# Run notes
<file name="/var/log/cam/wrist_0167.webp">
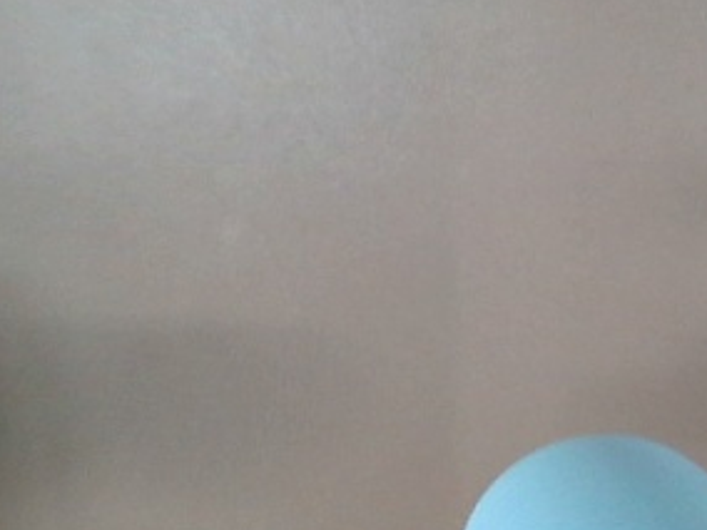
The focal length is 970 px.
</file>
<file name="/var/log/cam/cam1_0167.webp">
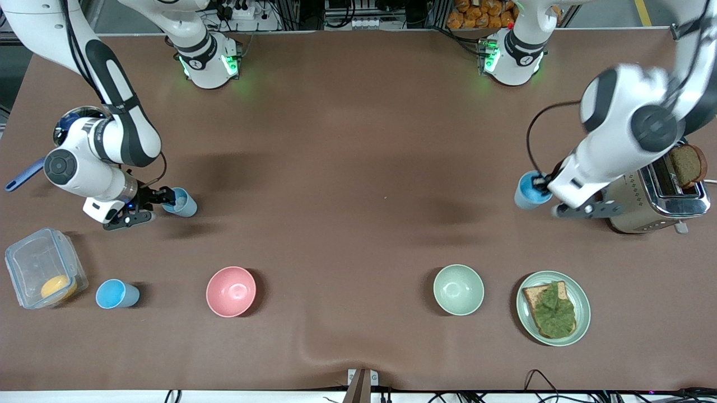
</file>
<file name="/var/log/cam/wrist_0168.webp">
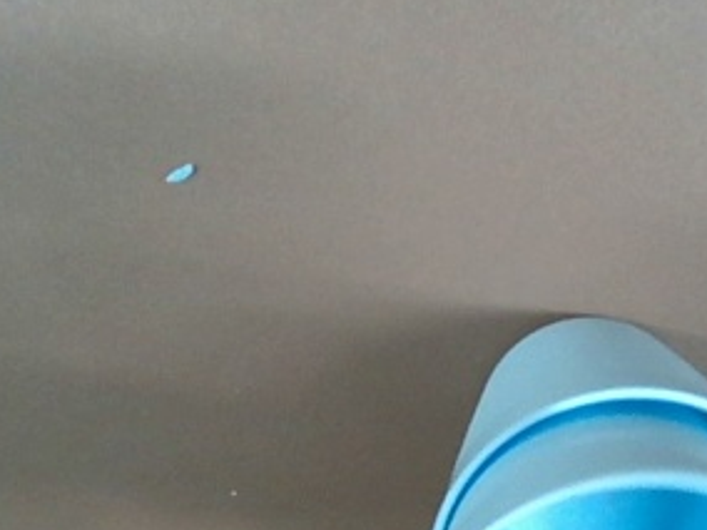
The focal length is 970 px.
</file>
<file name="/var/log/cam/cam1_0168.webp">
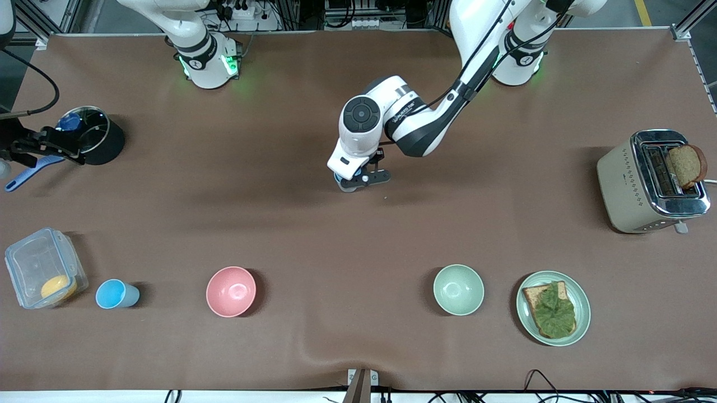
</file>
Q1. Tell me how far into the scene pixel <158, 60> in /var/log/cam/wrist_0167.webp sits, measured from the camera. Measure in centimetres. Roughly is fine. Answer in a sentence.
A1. Pixel <158, 60> in /var/log/cam/wrist_0167.webp sits 42 cm from the camera.

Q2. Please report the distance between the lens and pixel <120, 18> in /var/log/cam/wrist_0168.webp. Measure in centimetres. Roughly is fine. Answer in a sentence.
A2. Pixel <120, 18> in /var/log/cam/wrist_0168.webp lies at roughly 25 cm from the camera.

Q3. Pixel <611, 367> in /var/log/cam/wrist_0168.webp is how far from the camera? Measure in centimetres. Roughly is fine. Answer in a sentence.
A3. The range from the camera to pixel <611, 367> in /var/log/cam/wrist_0168.webp is 19 cm.

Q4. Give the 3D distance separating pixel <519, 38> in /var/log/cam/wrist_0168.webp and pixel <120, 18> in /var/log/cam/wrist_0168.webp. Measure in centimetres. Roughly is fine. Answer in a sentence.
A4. The segment joining pixel <519, 38> in /var/log/cam/wrist_0168.webp and pixel <120, 18> in /var/log/cam/wrist_0168.webp has a length of 9 cm.

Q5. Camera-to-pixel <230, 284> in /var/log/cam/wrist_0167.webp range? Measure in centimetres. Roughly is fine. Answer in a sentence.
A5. Seen from the camera, pixel <230, 284> in /var/log/cam/wrist_0167.webp lies at a depth of 43 cm.

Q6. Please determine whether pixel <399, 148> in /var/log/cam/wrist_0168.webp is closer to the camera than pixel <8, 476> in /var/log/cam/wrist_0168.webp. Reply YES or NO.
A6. YES

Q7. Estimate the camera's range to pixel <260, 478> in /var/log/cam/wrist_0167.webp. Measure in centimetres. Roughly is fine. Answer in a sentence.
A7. Measured from the camera, pixel <260, 478> in /var/log/cam/wrist_0167.webp is 45 cm away.

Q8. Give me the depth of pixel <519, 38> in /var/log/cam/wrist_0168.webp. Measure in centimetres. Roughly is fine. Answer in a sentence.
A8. Pixel <519, 38> in /var/log/cam/wrist_0168.webp has a depth from the camera of 23 cm.

